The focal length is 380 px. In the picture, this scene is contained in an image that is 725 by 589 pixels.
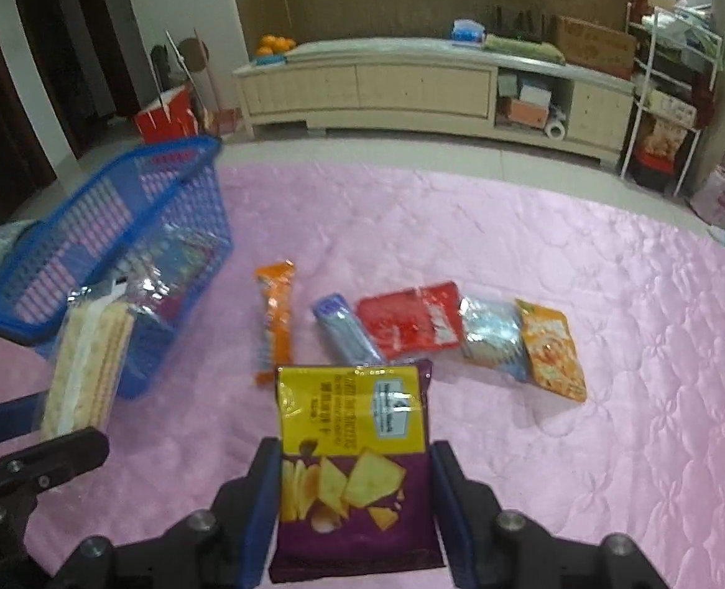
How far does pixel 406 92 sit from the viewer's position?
1392 millimetres

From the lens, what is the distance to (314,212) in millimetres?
432

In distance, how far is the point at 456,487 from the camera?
83 mm

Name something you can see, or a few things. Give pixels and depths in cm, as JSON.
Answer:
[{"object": "chips", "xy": [354, 463], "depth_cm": 10.0}, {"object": "table", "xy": [633, 364], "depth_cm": 26.1}]

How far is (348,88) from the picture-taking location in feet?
4.693

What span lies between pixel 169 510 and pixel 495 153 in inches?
61.18

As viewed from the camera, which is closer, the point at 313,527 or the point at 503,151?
the point at 313,527

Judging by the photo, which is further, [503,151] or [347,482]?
[503,151]

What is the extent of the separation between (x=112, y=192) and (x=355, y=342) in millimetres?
343

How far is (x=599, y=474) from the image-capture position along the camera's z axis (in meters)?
0.205

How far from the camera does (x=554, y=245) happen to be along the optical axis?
36.7 centimetres

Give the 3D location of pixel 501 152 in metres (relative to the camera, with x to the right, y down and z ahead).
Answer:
(0.562, -0.595, 1.415)

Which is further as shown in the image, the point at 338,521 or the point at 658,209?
the point at 658,209

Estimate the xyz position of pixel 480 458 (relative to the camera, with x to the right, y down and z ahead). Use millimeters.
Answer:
(79, 106, 227)

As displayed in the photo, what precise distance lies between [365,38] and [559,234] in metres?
1.595

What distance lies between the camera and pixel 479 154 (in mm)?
1407

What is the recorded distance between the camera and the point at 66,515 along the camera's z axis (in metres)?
0.202

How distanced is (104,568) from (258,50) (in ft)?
6.124
